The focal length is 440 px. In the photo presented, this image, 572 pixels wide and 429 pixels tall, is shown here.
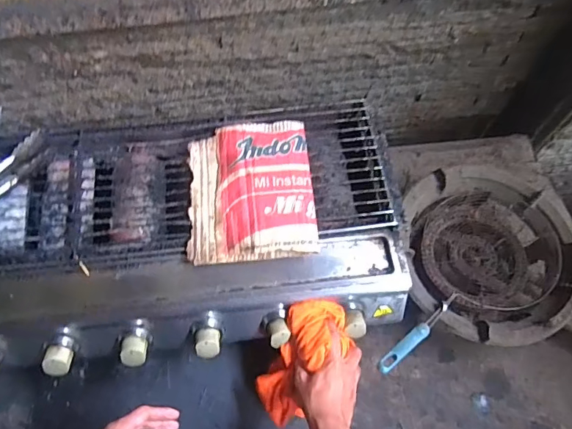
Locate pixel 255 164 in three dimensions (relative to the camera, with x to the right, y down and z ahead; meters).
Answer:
(-0.051, -0.082, 0.729)

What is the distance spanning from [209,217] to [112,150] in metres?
0.249

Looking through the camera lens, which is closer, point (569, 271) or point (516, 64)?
point (569, 271)

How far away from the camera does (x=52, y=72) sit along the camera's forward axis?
2.609ft

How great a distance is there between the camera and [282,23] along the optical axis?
0.790m

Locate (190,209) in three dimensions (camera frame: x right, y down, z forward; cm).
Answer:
(-15.4, -0.8, 70.3)

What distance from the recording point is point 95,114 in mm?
907

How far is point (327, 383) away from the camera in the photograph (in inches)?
24.18

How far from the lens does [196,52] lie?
2.653 feet

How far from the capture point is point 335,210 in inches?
29.54

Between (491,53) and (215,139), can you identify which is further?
(491,53)

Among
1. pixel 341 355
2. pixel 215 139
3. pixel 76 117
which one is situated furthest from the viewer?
pixel 76 117

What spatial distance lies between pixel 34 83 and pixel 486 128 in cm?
105.6

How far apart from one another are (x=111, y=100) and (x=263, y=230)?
1.493 ft

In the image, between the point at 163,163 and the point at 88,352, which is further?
the point at 163,163

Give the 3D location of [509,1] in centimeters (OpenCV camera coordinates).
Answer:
(41.0, -39.1, 83.3)

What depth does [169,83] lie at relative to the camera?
86.6cm

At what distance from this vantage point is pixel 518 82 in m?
1.043

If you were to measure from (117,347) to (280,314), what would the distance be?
0.266 m

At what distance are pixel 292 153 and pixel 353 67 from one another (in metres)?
0.298

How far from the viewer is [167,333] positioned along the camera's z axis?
69.8 cm

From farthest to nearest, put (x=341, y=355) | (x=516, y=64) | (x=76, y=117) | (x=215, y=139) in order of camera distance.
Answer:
(x=516, y=64) → (x=76, y=117) → (x=215, y=139) → (x=341, y=355)

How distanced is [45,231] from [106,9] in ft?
1.231
